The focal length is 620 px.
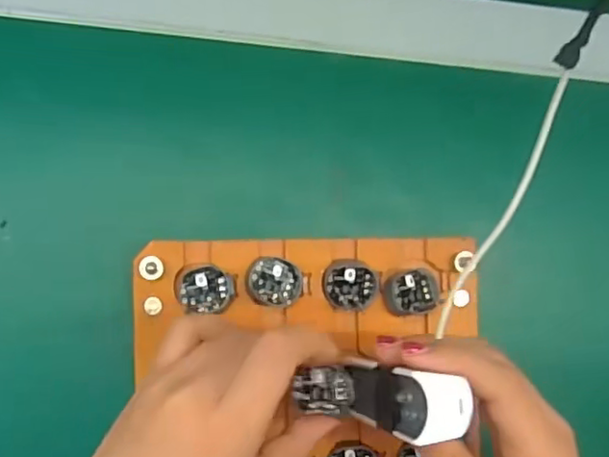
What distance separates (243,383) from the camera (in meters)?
0.222

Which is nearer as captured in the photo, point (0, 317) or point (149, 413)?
point (149, 413)

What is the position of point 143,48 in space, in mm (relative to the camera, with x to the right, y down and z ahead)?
(-90, -100, 352)

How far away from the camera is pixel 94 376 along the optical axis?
1.116ft

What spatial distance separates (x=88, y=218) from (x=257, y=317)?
10.9cm

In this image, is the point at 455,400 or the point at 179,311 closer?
the point at 455,400

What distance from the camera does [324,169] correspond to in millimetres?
365

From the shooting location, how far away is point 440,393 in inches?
8.99

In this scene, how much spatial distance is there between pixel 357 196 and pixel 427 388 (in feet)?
0.524

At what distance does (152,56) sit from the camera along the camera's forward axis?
0.353m

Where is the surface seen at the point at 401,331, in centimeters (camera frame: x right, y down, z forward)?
(5.4, 5.8, 34.5)

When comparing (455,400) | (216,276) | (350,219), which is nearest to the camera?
(455,400)

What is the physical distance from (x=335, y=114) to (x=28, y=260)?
19.2 cm

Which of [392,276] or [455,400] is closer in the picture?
[455,400]

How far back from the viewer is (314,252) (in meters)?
0.338

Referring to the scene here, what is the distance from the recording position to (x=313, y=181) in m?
0.364

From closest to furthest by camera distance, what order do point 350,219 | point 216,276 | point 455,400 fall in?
point 455,400 < point 216,276 < point 350,219

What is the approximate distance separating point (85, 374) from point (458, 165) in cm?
24.9

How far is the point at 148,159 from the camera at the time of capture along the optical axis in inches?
13.76

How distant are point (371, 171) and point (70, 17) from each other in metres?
0.189

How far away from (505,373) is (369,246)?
120 millimetres

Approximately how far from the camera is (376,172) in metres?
0.370

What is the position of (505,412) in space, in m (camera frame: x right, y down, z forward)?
(0.079, 0.073, 0.243)
